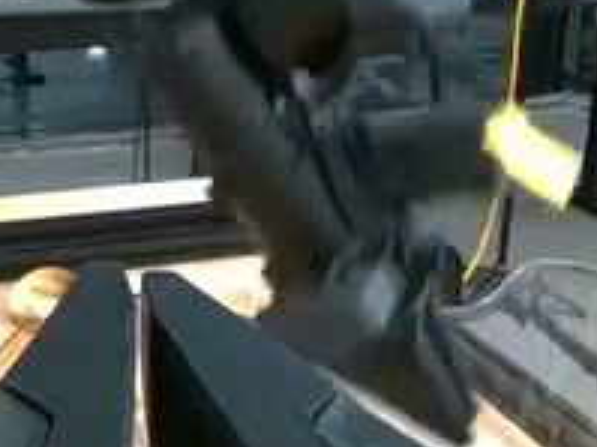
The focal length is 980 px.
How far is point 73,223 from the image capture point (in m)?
0.78

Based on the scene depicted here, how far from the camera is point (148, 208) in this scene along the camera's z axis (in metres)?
0.82

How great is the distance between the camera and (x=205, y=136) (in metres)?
0.40

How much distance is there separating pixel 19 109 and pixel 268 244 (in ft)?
10.77

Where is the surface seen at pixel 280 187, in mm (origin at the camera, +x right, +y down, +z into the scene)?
(-8, -15, 399)

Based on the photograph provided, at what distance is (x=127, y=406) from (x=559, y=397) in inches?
20.59

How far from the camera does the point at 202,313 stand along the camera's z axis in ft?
0.30

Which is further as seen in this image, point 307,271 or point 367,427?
point 307,271

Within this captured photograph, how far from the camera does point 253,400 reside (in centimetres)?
7.6

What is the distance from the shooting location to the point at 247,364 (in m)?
0.08

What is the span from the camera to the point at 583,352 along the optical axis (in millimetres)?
535

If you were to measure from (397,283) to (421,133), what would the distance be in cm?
6.0

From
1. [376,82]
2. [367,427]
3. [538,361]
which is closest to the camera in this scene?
[367,427]

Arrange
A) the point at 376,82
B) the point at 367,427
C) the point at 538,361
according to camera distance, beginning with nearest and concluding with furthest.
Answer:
1. the point at 367,427
2. the point at 376,82
3. the point at 538,361

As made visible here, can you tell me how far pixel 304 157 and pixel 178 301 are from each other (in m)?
0.31

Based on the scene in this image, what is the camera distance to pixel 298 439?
7.0 centimetres

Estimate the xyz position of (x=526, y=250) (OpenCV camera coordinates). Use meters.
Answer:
(0.664, 0.073, 3.203)

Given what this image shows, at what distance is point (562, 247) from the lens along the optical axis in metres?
3.25

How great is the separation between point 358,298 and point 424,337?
0.138 ft

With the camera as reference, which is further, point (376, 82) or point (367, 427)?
point (376, 82)

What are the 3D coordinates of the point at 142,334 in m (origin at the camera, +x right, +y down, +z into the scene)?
(-0.014, 0.010, 0.089)

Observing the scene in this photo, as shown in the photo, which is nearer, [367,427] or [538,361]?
[367,427]

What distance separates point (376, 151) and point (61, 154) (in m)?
3.23
